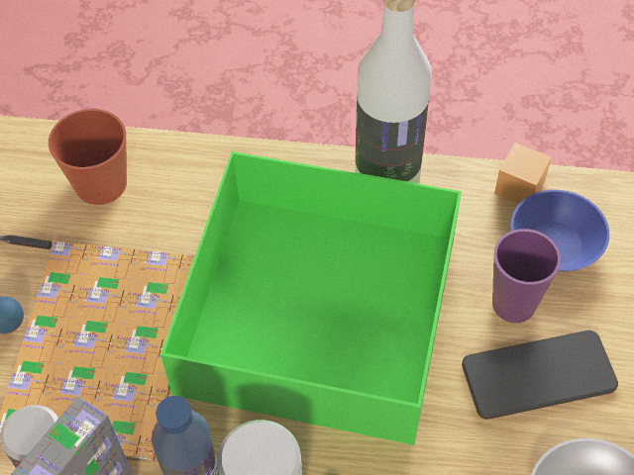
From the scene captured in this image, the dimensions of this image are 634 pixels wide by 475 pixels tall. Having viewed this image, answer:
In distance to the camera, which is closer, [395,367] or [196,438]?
[196,438]

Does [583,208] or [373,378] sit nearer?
[373,378]

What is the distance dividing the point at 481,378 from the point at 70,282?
45.3cm

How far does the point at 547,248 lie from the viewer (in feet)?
3.58

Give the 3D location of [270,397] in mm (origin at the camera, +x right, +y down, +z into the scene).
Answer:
(-45, 157, 1047)

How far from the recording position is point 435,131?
242.3cm

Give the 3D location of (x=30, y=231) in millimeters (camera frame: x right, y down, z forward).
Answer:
(-326, -7, 1215)

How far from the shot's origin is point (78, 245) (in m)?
1.19

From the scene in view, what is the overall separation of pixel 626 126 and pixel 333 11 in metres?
0.76

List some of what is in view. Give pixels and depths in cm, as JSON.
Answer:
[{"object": "book", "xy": [101, 337], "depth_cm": 112.6}, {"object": "cup", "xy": [526, 265], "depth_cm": 113.0}]

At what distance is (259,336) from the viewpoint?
113.1 centimetres

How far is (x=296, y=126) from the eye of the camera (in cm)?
243.7

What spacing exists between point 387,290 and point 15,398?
406mm

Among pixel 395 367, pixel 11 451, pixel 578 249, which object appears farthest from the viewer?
pixel 578 249

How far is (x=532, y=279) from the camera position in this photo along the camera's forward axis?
1.14 meters

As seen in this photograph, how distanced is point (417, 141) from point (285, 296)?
0.22 metres

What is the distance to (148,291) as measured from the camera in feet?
3.79

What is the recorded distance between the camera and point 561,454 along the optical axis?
40.86 inches
